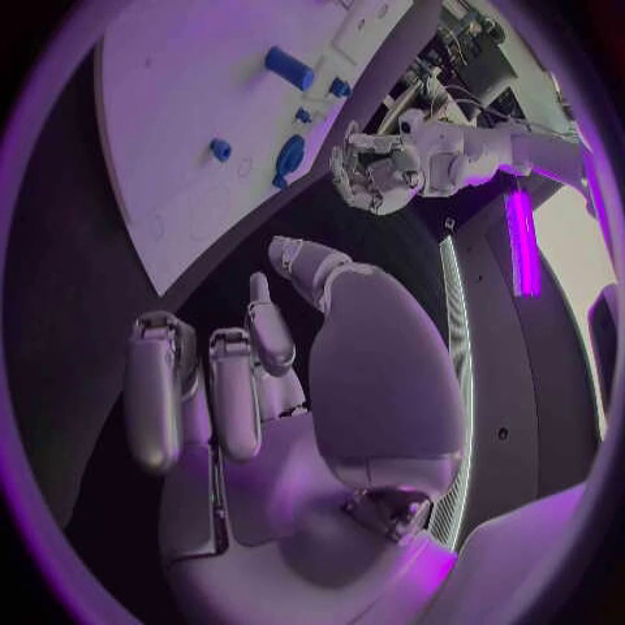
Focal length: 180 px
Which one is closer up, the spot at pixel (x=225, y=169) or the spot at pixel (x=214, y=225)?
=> the spot at pixel (x=225, y=169)
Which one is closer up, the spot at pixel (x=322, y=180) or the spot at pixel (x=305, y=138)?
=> the spot at pixel (x=305, y=138)
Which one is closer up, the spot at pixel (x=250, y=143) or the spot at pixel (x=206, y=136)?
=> the spot at pixel (x=206, y=136)
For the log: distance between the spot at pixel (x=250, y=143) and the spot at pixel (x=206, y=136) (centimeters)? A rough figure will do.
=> around 7 centimeters
